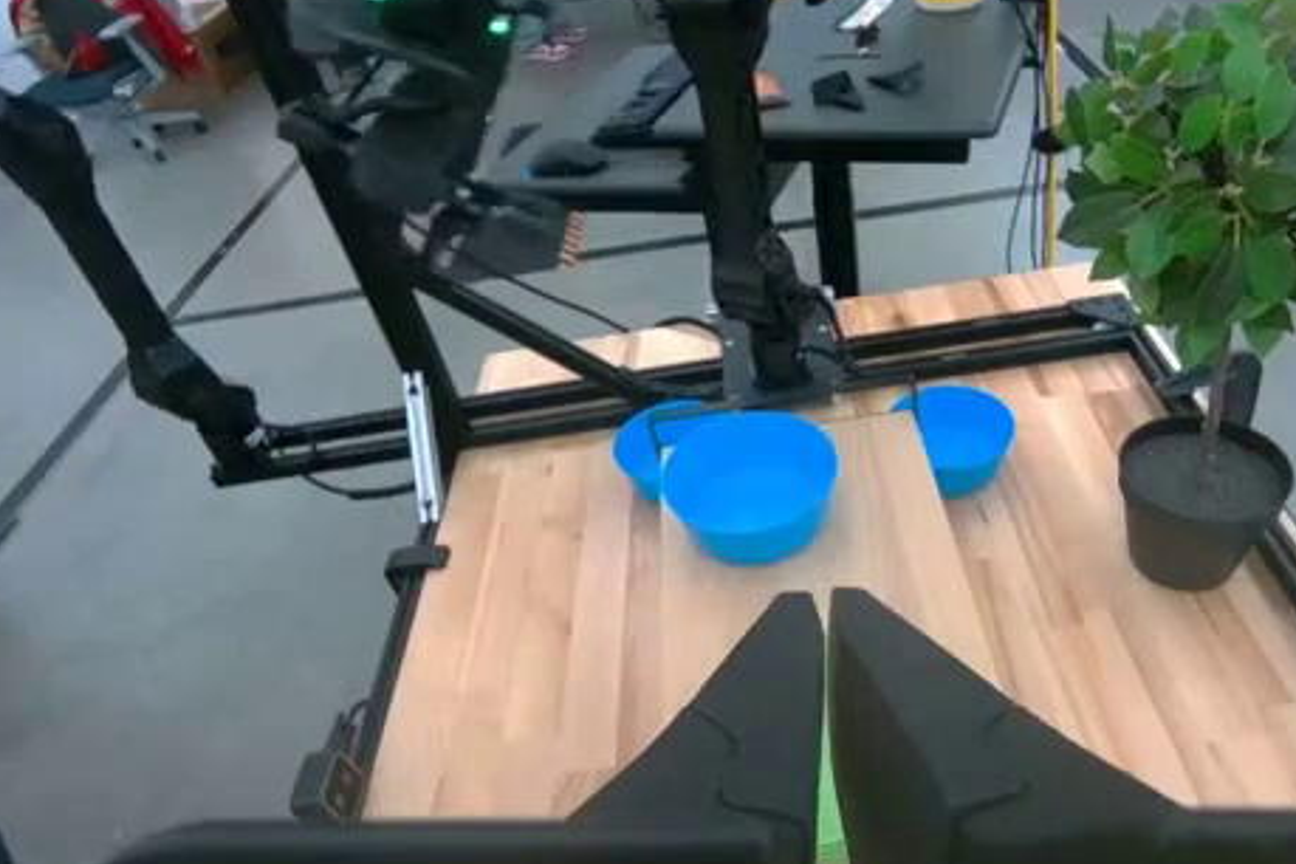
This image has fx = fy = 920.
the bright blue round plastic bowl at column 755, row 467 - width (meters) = 0.111
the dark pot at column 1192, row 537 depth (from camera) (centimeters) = 66.8
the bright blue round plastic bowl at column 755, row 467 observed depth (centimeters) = 64.4
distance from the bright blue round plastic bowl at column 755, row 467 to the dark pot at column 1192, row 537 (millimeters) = 326
